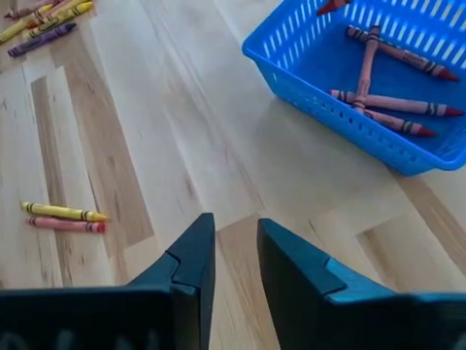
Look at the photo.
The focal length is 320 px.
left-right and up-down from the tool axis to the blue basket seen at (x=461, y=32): 6 inches to the right, then 3 inches up
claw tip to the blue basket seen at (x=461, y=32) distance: 9 inches
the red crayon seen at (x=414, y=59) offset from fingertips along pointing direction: 6 inches
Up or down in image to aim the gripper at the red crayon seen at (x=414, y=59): up
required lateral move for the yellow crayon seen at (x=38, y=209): left
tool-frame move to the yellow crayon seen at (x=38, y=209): 7 inches to the left, then 3 inches down, then 6 inches forward
